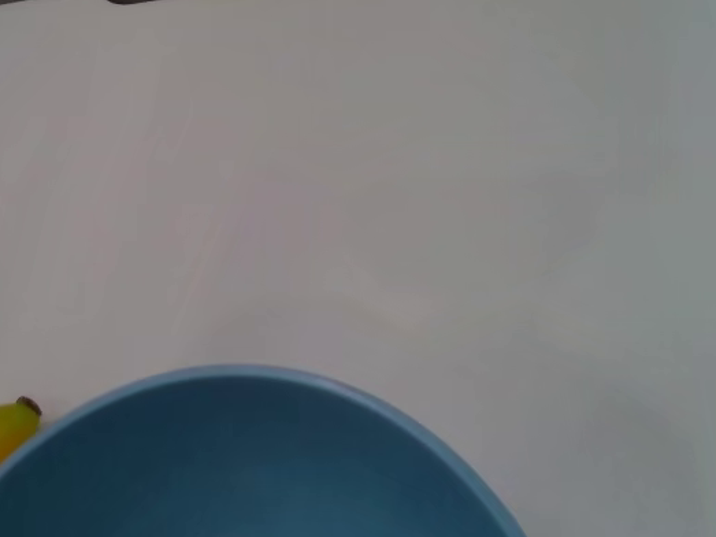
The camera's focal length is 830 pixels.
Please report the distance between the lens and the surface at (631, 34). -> 408 millimetres
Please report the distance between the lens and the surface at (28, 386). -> 396 millimetres
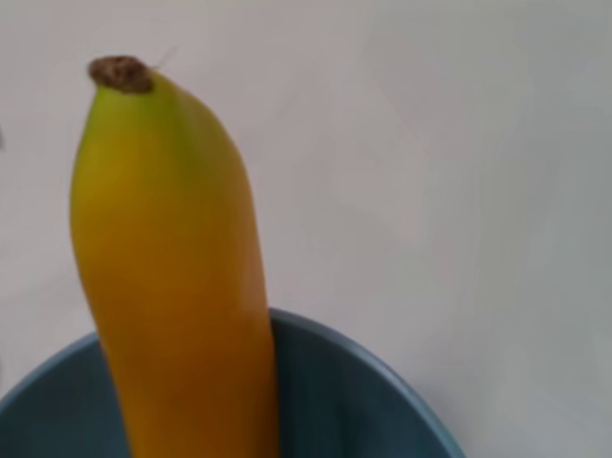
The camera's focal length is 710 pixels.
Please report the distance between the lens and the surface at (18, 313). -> 319 millimetres
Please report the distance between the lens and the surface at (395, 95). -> 338 millimetres
